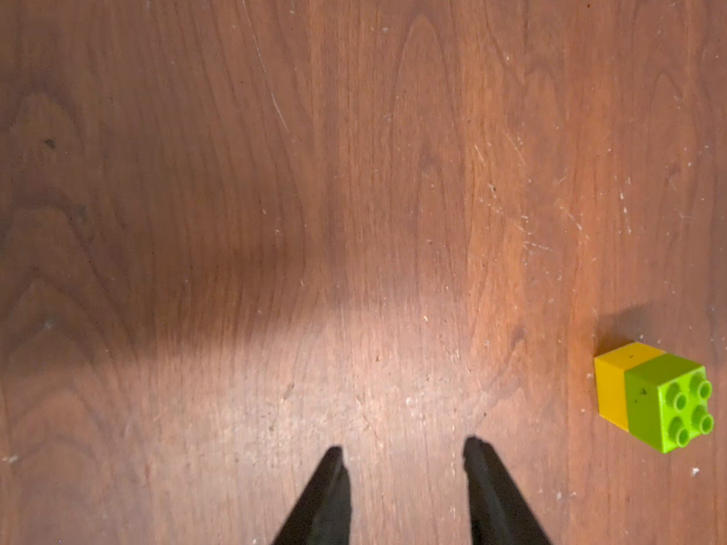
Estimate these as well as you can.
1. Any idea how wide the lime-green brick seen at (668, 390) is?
approx. 0.038 m
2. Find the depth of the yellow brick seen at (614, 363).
approx. 0.202 m
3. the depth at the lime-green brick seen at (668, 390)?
approx. 0.184 m
